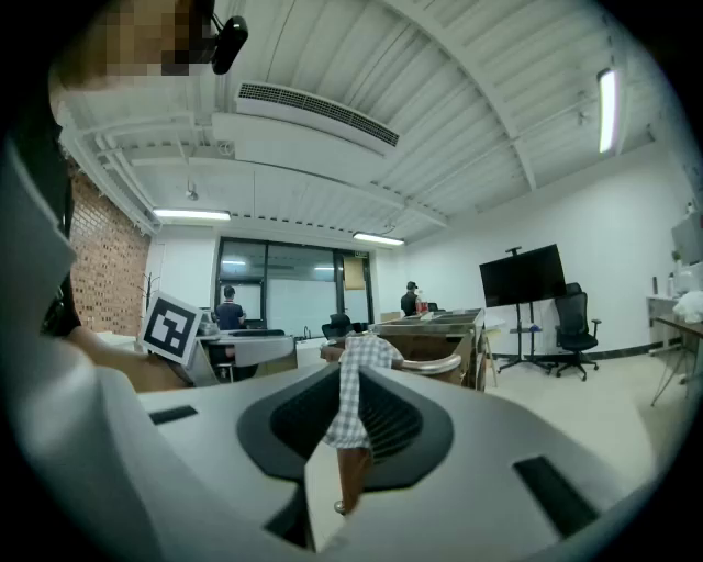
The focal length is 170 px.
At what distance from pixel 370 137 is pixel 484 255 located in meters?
2.763

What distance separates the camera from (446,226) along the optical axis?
10.369 ft

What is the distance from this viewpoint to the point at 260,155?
1.248 metres

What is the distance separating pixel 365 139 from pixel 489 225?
8.946 ft

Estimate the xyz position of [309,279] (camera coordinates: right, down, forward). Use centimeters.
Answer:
(-93.4, -0.6, 358.1)

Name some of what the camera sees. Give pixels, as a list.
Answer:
- cloth (354, 401)

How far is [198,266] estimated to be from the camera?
2.324 metres

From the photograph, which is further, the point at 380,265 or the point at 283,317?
the point at 380,265

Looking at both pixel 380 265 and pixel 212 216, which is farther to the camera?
pixel 380 265

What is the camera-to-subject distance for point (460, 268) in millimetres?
2944

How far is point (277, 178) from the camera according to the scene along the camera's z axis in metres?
1.948

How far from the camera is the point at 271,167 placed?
154.3cm

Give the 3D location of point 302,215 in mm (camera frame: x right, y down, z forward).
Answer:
(-922, -1205, 2939)

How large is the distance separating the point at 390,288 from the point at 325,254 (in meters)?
1.790

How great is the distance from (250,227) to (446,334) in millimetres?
3384

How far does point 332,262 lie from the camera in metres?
3.910

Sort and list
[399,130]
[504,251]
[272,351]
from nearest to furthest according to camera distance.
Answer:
[272,351]
[399,130]
[504,251]

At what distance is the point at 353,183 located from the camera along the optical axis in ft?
6.448
